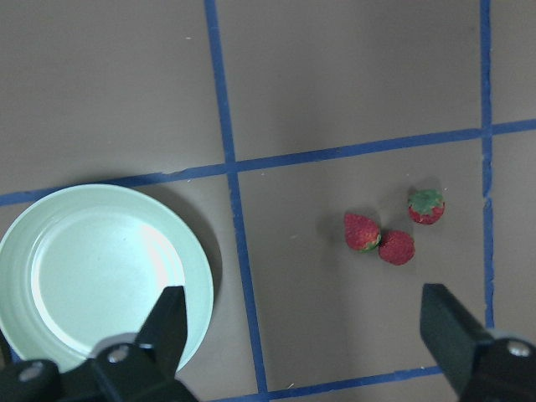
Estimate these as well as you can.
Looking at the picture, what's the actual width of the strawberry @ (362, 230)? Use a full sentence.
A grasp on the strawberry @ (362, 230) requires a jaw opening of about 0.030 m.
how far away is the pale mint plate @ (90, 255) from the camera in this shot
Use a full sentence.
Along the camera's viewing axis, the pale mint plate @ (90, 255) is 0.324 m out.
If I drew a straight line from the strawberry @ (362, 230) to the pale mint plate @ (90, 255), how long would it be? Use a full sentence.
distance from the strawberry @ (362, 230) to the pale mint plate @ (90, 255) is roughly 0.230 m
